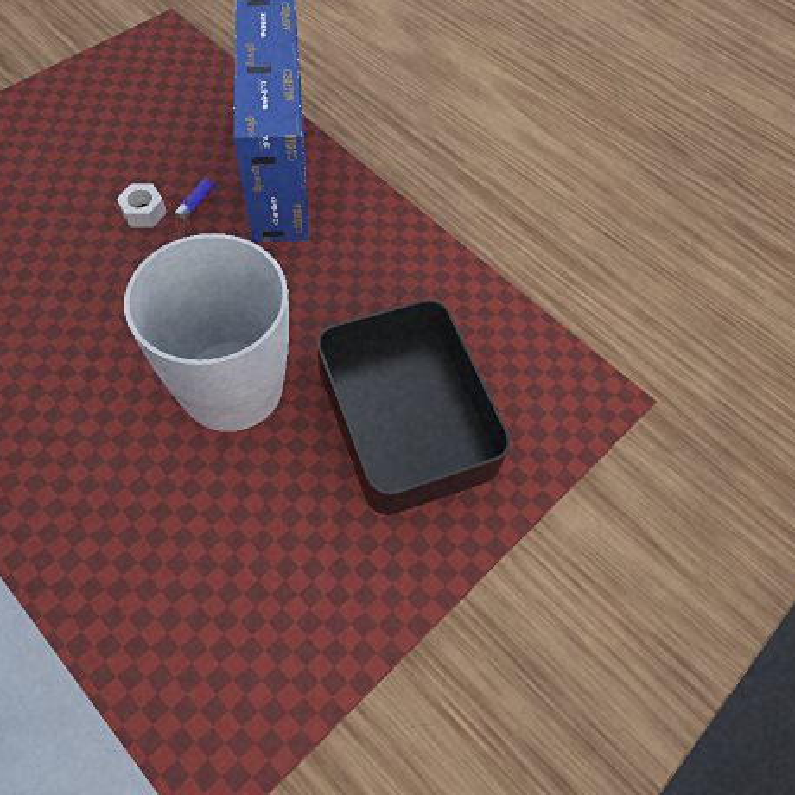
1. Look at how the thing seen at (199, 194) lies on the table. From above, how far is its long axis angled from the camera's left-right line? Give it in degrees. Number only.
63
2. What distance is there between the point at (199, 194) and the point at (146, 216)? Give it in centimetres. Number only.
5
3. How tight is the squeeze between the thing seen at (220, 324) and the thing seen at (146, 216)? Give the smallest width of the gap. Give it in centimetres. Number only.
13
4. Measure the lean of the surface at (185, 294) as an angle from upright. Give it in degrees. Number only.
5
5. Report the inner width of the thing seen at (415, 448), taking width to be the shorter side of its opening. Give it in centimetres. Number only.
10
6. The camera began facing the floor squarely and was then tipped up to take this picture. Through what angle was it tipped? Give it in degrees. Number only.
29
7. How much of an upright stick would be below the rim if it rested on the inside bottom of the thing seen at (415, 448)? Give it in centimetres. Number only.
4
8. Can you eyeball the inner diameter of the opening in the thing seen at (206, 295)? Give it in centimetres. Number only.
9
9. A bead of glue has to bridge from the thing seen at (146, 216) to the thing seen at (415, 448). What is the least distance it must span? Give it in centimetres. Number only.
19
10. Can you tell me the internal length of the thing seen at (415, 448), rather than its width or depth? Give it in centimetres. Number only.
13
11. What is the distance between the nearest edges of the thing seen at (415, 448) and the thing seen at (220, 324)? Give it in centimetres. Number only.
2
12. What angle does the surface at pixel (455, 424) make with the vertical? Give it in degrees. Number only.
90
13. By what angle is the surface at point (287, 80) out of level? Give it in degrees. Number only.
1
